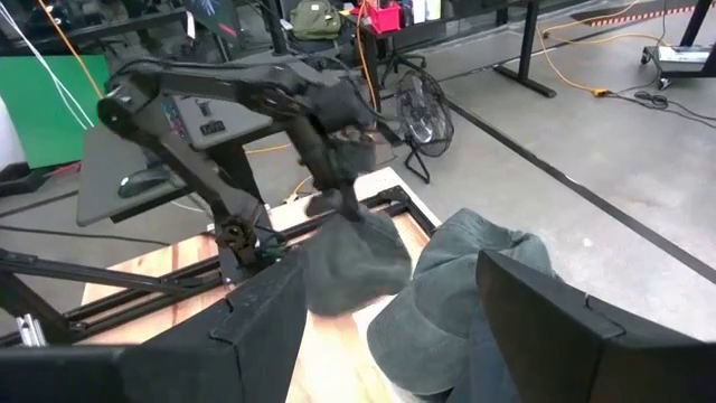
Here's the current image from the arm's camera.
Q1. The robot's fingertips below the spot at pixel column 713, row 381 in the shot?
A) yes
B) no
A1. B) no

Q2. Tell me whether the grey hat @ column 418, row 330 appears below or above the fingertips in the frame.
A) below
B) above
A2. A) below

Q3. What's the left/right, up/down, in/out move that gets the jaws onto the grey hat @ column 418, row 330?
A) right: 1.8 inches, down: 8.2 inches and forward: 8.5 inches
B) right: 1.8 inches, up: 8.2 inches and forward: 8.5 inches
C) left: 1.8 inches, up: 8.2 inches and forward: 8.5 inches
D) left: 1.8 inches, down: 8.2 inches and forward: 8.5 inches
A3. A) right: 1.8 inches, down: 8.2 inches and forward: 8.5 inches

